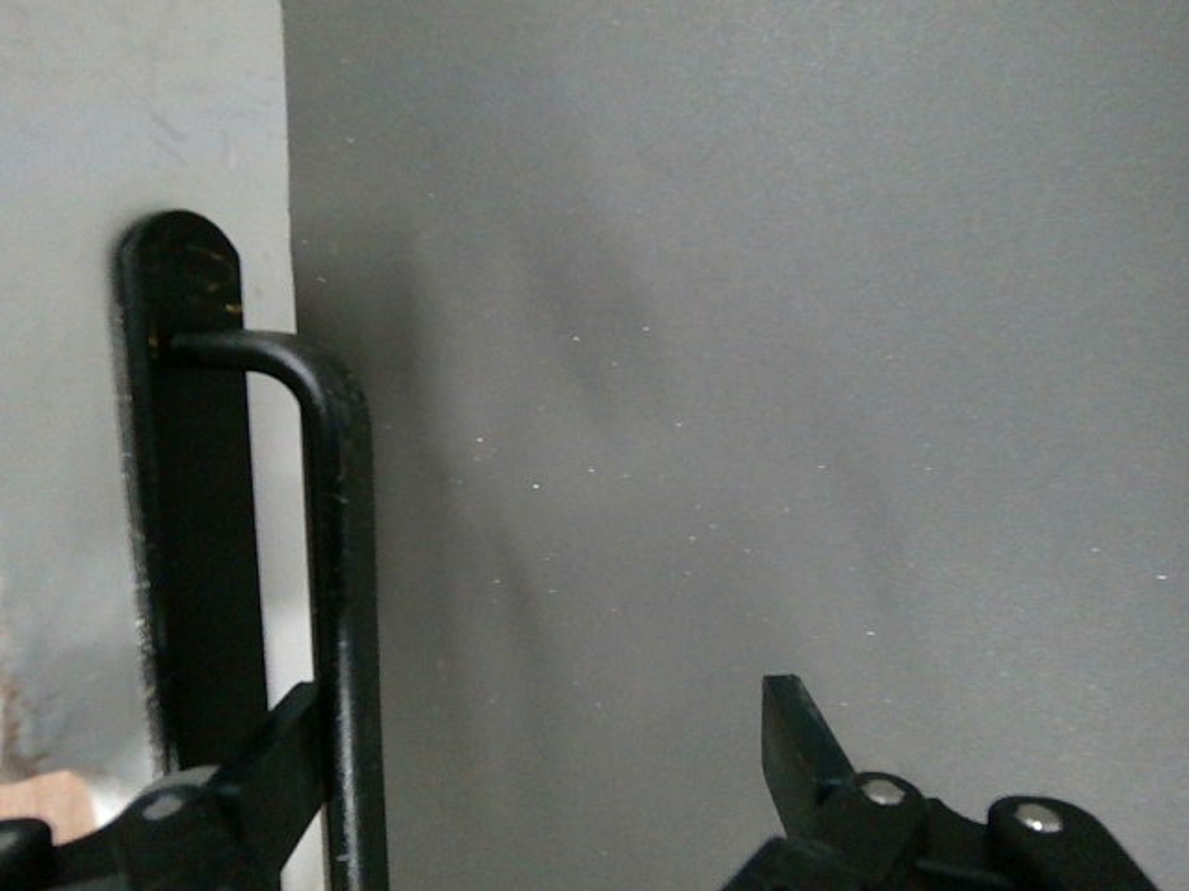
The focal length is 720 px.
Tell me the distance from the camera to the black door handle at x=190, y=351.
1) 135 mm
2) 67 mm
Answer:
1) 135 mm
